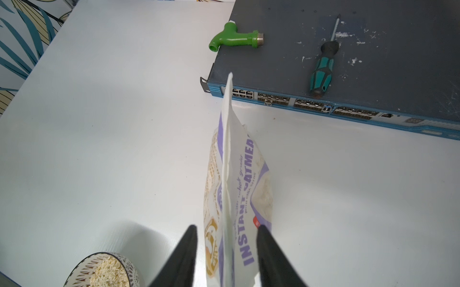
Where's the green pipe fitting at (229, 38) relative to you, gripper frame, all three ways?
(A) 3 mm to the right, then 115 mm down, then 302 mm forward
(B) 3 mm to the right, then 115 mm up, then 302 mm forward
(B)
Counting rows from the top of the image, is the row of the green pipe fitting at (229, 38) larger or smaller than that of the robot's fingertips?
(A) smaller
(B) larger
(A)
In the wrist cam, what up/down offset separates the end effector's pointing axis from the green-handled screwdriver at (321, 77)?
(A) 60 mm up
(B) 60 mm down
(A)
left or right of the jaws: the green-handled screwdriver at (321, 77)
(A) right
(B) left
(A)
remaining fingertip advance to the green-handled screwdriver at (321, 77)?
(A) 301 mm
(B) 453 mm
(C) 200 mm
(C)
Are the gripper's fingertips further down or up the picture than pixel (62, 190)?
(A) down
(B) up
(A)
